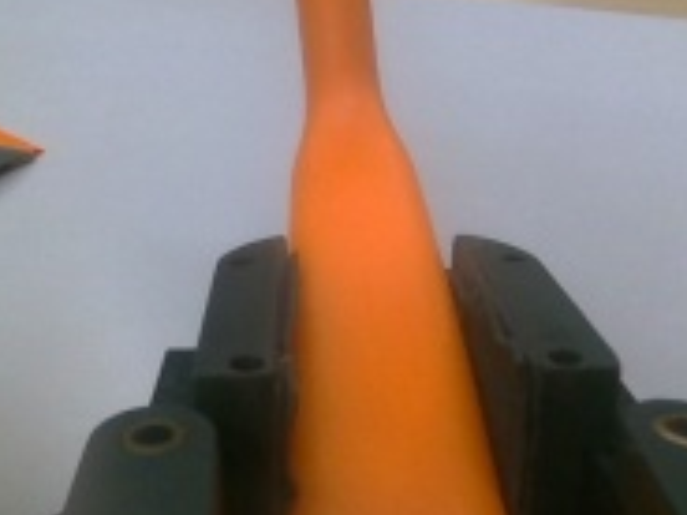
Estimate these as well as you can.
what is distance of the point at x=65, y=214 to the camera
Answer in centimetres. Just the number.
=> 27.6
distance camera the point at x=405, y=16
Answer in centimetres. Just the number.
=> 38.3
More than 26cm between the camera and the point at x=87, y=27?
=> Yes
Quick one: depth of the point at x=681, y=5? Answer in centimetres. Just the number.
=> 41.0
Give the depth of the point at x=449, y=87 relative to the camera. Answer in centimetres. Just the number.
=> 32.2
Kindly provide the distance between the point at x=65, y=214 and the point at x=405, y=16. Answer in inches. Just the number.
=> 7.5
